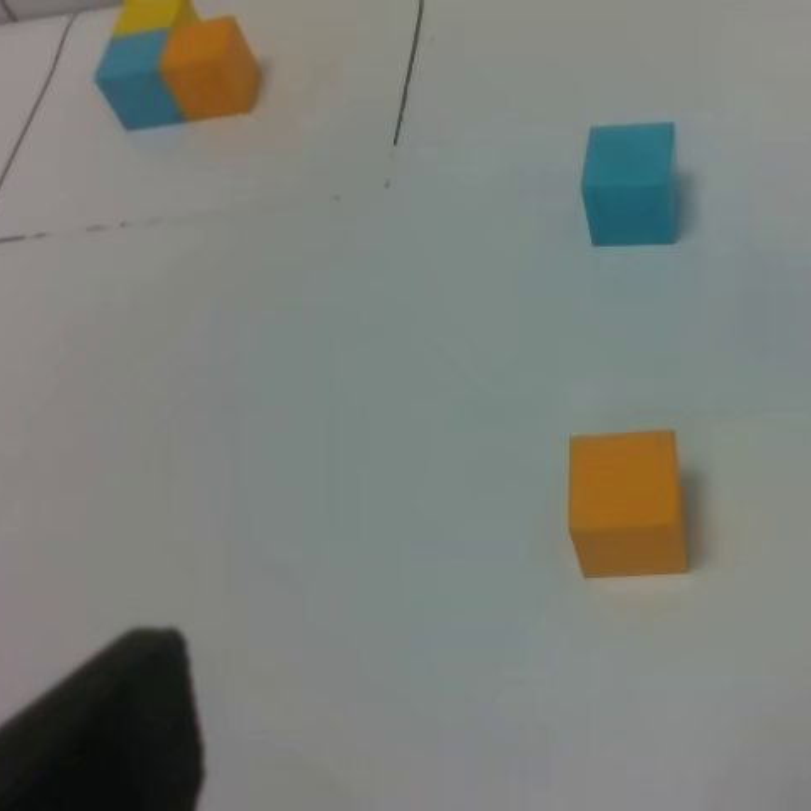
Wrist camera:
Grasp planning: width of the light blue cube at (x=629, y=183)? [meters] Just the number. 0.043
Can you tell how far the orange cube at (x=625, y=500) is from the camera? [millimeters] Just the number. 362
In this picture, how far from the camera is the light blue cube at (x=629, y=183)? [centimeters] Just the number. 45.5
